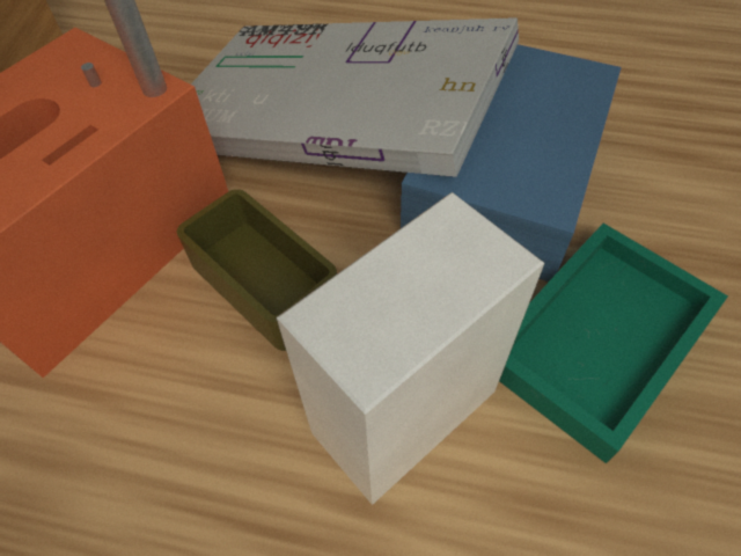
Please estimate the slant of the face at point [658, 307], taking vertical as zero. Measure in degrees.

90 degrees

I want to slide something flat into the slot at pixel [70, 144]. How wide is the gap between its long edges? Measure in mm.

5 millimeters

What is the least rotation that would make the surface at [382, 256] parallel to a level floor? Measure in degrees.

0 degrees

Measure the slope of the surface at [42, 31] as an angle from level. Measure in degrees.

90 degrees

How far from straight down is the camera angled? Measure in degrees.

34 degrees

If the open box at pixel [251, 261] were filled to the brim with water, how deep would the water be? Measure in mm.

20 millimeters

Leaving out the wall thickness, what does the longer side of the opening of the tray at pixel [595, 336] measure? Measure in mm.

75 millimeters

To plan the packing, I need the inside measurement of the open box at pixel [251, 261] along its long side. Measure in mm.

61 millimeters

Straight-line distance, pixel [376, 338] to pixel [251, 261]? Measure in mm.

132 millimeters

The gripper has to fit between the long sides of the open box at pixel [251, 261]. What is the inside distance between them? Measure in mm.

29 millimeters

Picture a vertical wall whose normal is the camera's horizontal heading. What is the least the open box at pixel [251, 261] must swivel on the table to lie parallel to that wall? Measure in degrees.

45 degrees

